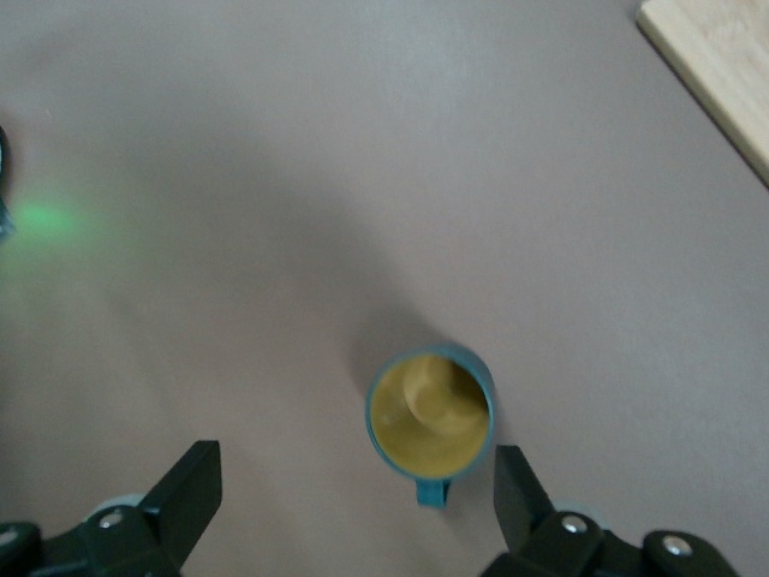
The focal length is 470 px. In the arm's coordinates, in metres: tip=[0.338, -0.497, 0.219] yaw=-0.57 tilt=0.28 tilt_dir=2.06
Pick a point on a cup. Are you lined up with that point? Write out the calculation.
Cup: at (428, 403)
Spot straight below the gripper: (443, 380)
Offset right in the image ≈ -0.013 m
Offset up in the image ≈ -0.019 m
Image right, in the arm's axes = (cos(yaw), sin(yaw)) = (cos(-0.57), sin(-0.57)) = (0.842, -0.540)
Image up, in the arm's axes = (-sin(yaw), cos(yaw)) = (0.540, 0.842)
Move = offset right × image right + offset up × image up = -0.013 × (0.842, -0.540) + (-0.019) × (0.540, 0.842) = (-0.021, -0.009) m
New position = tip + move = (0.338, -0.497) + (-0.021, -0.009) = (0.317, -0.506) m
Distance to move = √((-0.021)² + (-0.009)²) = 0.023 m
Lined up (within 0.02 m)? 0.023 ≥ 0.02, so no
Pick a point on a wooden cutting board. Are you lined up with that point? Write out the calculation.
Wooden cutting board: at (714, 41)
Spot straight below the gripper: (443, 380)
Offset right in the image ≈ 0.201 m
Offset up in the image ≈ 0.242 m
Image right, in the arm's axes = (cos(yaw), sin(yaw)) = (cos(-0.57), sin(-0.57)) = (0.842, -0.540)
Image up, in the arm's axes = (-sin(yaw), cos(yaw)) = (0.540, 0.842)
Move = offset right × image right + offset up × image up = 0.201 × (0.842, -0.540) + 0.242 × (0.540, 0.842) = (0.300, 0.095) m
New position = tip + move = (0.338, -0.497) + (0.300, 0.095) = (0.638, -0.402) m
Distance to move = √(0.300² + 0.095²) = 0.315 m
Lined up (within 0.02 m)? 0.315 ≥ 0.02, so no
